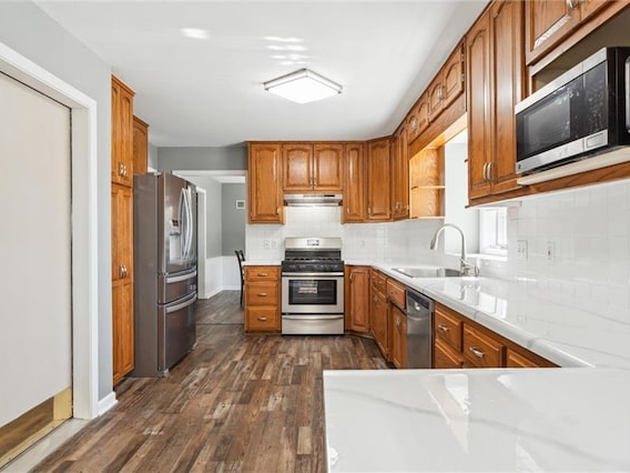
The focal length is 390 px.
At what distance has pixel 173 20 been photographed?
6.97 feet

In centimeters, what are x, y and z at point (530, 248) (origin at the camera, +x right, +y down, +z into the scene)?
(119, 6, 214)

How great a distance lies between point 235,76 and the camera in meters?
2.84

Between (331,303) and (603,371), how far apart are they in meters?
3.75

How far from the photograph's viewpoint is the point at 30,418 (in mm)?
2263

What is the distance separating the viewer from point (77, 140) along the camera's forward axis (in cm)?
249

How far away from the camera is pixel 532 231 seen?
2.12 metres

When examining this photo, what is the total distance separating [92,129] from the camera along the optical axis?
2513 mm

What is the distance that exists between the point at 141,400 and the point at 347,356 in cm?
184

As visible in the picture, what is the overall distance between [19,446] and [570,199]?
309 centimetres

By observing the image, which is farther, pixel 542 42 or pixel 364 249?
pixel 364 249

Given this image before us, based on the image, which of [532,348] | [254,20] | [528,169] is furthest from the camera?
[254,20]

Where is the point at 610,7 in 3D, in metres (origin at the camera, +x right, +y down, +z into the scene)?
(0.89, -0.69, 1.17)

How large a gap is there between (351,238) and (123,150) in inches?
114

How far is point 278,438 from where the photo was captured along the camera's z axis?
2.27 m

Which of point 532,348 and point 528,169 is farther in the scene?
point 528,169

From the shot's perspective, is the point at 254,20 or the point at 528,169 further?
the point at 254,20

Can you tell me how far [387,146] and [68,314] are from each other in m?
3.54

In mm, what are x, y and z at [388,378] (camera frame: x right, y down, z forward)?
(150, 288, 798)

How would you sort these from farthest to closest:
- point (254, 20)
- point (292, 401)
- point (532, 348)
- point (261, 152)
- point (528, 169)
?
1. point (261, 152)
2. point (292, 401)
3. point (254, 20)
4. point (528, 169)
5. point (532, 348)

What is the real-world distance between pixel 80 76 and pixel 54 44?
0.24 meters

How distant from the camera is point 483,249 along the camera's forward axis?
322 cm

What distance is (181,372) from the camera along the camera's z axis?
337 cm
